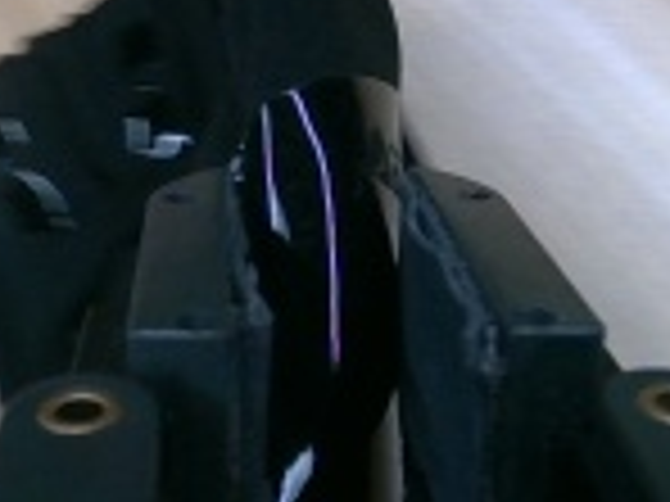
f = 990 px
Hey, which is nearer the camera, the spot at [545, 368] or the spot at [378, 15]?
the spot at [545, 368]
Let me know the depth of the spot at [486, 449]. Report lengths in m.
approx. 0.077 metres
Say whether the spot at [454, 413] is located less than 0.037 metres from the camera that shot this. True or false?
false
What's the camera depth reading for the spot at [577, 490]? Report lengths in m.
approx. 0.076 metres
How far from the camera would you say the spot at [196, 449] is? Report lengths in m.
approx. 0.076 metres
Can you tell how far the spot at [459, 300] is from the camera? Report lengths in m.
approx. 0.080 metres
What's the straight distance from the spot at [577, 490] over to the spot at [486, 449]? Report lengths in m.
approx. 0.007 metres
